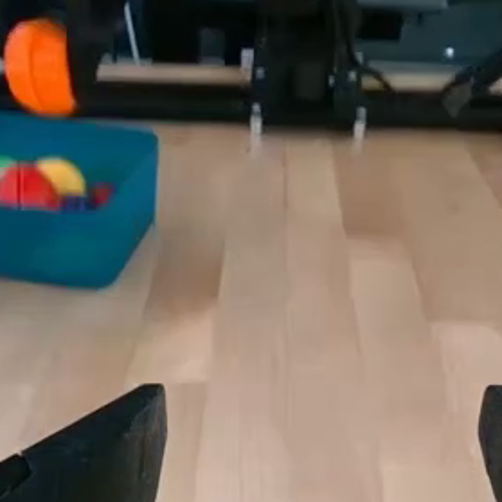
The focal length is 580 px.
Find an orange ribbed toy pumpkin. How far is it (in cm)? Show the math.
Location: (35, 45)
Edge pixels: (30, 20), (45, 114)
Size in the image = √((45 - 30)² + (114 - 20)²) = 95 px
Physical size ≈ 5.5 cm
Distance = focal length · physical size / size in the image = 580 · 5.5 / 95 = 33.6 cm
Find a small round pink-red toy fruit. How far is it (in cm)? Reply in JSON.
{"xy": [22, 188], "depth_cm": 36.8}
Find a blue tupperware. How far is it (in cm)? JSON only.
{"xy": [65, 249], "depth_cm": 37.1}
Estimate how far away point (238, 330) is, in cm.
37.2
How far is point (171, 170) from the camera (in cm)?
53.0
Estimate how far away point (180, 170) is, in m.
0.530
